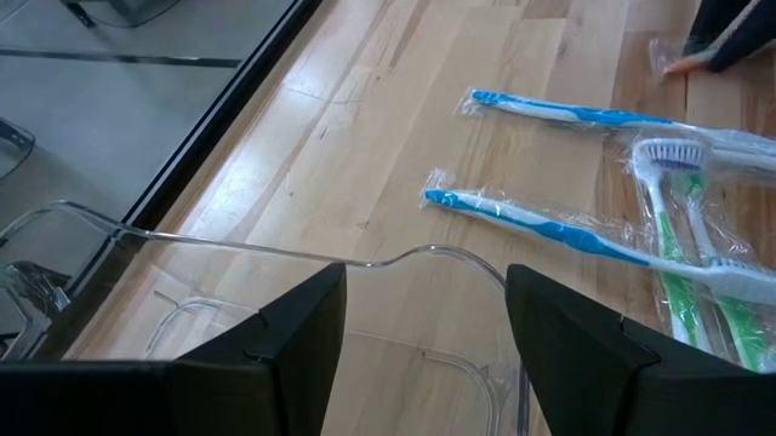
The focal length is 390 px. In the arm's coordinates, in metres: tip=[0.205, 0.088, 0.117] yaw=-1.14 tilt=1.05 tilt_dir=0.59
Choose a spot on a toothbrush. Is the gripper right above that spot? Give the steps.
Toothbrush: at (745, 282)
Where the gripper would land: (470, 397)
Error right in the picture ~ 0.123 m
Error up in the picture ~ 0.030 m
Picture right, in the arm's axes = (cos(yaw), sin(yaw)) = (cos(-1.14), sin(-1.14)) = (0.418, -0.909)
Picture up, in the arm's axes = (-sin(yaw), cos(yaw)) = (0.909, 0.418)
Move = error right * picture right + error up * picture up = 0.123 * (0.418, -0.909) + 0.030 * (0.909, 0.418) = (0.079, -0.099) m
Target = tip + move = (0.205, 0.088) + (0.079, -0.099) = (0.284, -0.011) m
Distance to move = sqrt(0.079**2 + (-0.099)**2) = 0.127 m
Lined up (within 0.02 m)? 0.127 >= 0.02, so no
